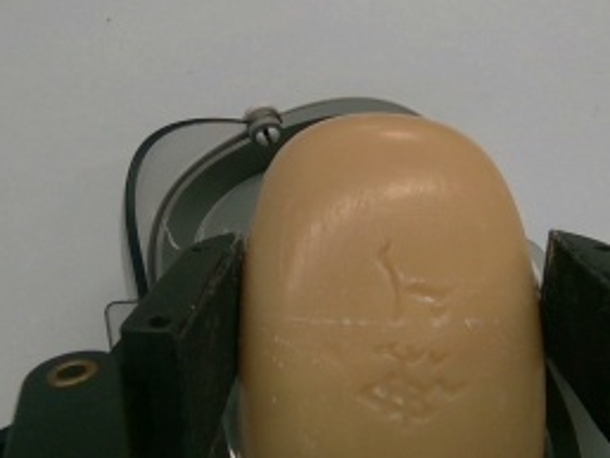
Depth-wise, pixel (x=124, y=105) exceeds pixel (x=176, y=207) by 66 millimeters.
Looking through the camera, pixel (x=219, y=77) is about 217 millimeters away.
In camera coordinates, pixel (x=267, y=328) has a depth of 83 millimeters.
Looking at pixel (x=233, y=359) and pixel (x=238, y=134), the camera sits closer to pixel (x=233, y=359).
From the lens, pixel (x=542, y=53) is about 226 millimeters away.
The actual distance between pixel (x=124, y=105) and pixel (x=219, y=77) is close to 39 millimeters.
